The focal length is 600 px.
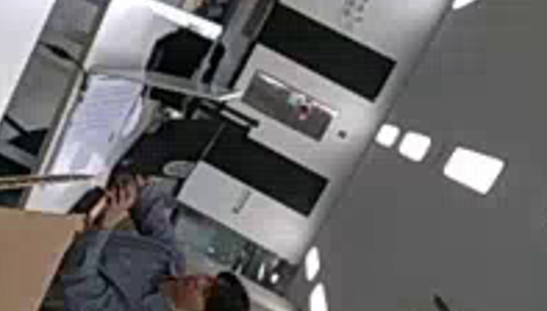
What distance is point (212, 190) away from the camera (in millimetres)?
7897

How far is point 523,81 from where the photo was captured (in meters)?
4.996

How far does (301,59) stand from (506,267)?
4866 millimetres

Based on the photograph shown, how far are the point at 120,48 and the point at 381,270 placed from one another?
15.411 ft

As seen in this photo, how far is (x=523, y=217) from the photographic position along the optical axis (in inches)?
149.78

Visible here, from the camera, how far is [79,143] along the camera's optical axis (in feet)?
3.825

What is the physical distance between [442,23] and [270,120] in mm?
2524

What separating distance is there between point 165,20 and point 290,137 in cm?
664.9

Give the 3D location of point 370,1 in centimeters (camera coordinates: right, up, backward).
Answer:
(120.5, 197.6, -807.5)

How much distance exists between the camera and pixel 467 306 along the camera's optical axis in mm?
3784

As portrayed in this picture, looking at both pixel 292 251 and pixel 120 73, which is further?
pixel 292 251

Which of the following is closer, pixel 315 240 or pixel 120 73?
pixel 120 73

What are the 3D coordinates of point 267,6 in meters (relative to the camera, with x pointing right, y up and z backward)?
(-0.105, 1.922, -7.954)

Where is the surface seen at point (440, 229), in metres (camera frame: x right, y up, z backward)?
(1.266, -0.578, -4.868)

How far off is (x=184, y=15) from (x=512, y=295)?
267.2 centimetres

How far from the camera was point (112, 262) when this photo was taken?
1.875 metres

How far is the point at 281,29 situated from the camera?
7.990 meters

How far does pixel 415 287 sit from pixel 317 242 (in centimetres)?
355.6

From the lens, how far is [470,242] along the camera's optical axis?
13.918 feet

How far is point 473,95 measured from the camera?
5886 mm
